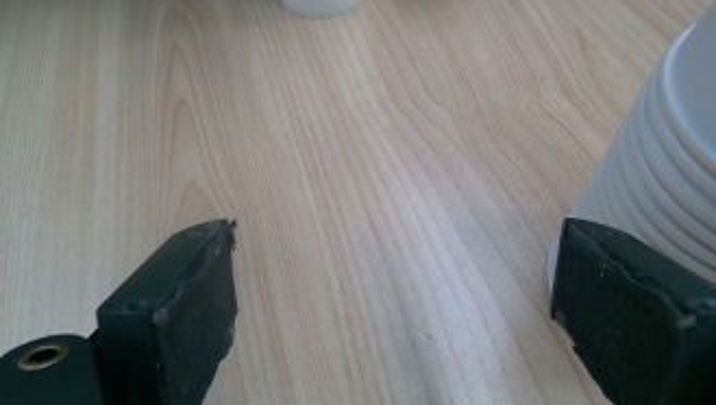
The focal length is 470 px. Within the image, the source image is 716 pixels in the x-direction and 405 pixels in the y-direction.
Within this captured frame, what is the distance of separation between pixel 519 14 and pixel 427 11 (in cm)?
5.4

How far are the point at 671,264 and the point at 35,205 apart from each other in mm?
252

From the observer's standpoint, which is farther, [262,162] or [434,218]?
[262,162]

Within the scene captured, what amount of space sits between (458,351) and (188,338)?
123 millimetres

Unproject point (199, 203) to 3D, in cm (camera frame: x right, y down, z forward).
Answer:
(-7.4, 0.1, 21.9)

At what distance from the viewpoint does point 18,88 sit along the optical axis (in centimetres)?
27.2

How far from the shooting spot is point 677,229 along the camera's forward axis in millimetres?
113

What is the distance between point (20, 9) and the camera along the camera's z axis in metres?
0.32

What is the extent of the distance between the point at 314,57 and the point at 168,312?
0.23 metres

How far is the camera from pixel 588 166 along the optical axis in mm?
218

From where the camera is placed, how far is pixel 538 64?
25.9 cm

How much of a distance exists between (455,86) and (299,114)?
8.4cm

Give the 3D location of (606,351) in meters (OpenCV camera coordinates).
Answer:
(0.044, 0.026, 0.082)

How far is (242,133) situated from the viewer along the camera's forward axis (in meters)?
0.24

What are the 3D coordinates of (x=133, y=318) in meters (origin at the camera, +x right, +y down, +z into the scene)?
(-0.030, 0.016, 0.063)

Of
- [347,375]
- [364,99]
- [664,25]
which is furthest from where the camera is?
[664,25]

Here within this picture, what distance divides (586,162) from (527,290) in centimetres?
7.5

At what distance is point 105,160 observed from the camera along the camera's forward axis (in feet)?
0.78

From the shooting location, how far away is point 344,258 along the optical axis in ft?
0.65

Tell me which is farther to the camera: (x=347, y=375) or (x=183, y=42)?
(x=183, y=42)

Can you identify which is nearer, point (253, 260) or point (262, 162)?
point (253, 260)

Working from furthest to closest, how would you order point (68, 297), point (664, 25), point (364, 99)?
point (664, 25) > point (364, 99) > point (68, 297)

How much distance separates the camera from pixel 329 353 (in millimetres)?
175
